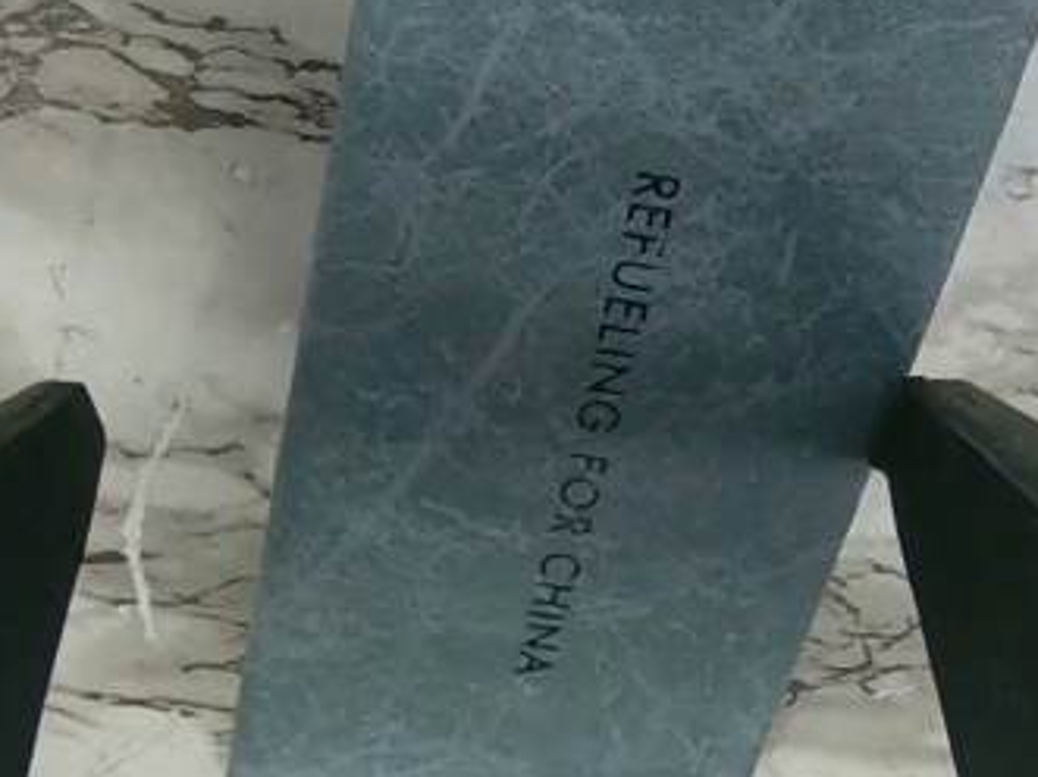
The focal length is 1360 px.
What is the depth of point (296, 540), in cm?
15.4
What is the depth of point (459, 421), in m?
0.15
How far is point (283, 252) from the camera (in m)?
0.18
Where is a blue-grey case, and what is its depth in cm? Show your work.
Position in the image: (691, 202)
Opposite edges: (314, 232), (906, 373)
Size in the image = sqrt((906 - 314)**2 + (373 - 232)**2) = 609 px
Physical size ~ 6.5 cm
Depth = focal length * physical size / size in the image = 1360 * 6.5 / 609 = 14.5 cm
